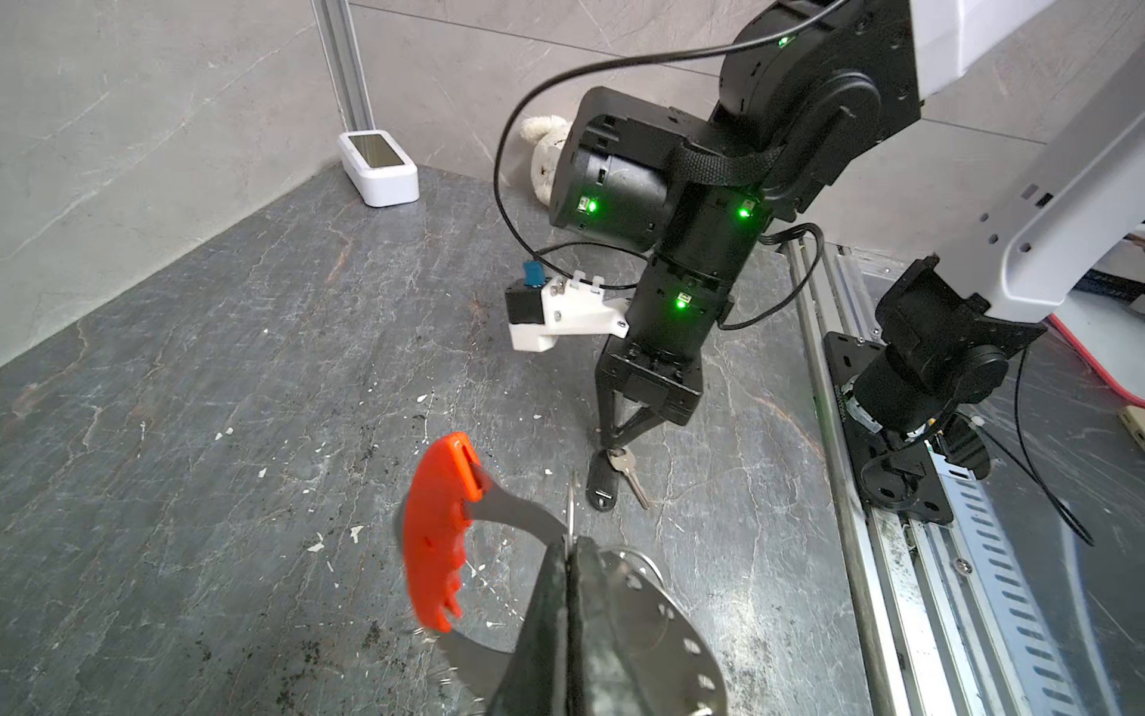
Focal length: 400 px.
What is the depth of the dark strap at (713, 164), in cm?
19.2
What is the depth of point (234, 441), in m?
0.316
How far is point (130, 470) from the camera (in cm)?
29.4
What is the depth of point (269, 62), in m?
0.524
